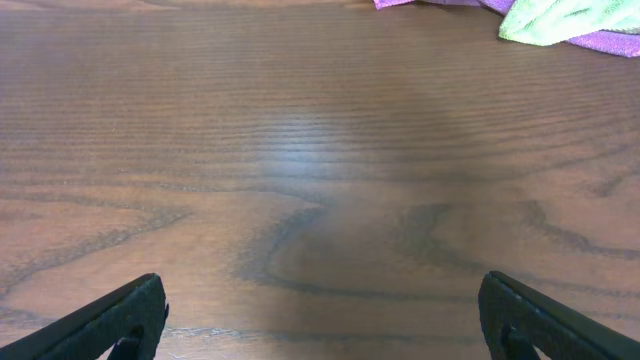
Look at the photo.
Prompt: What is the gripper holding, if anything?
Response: Nothing.

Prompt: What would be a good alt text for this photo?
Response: A gripper's two dark fingers over a brown wooden surface, with green and purple cloths at the top right edge.

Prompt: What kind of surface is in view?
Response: It is a brown wooden surface with a dark, visible grain.

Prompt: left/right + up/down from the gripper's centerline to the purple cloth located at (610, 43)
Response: The sideways and vertical offset from the gripper's axis to the purple cloth located at (610, 43) is 229 millimeters right and 63 millimeters up.

